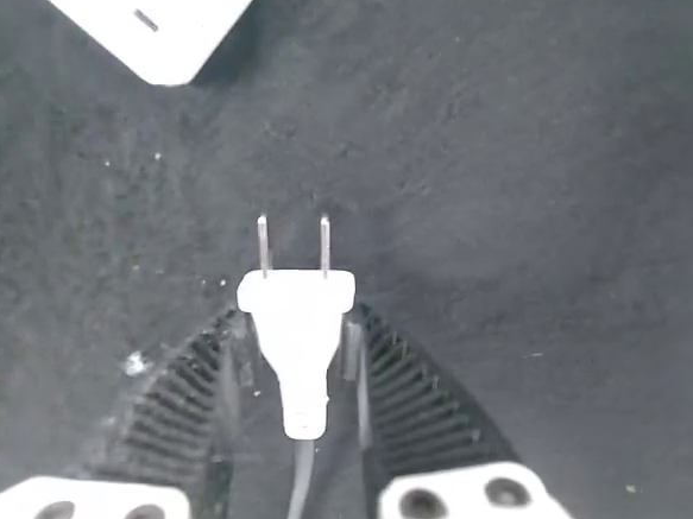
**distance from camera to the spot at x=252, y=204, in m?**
0.130

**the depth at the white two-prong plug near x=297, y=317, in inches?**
4.6

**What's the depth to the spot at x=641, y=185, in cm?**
13.8

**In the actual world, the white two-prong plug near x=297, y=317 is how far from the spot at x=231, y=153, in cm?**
4.2

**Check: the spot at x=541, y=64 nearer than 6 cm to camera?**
No.

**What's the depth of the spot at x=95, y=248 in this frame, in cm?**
13.0

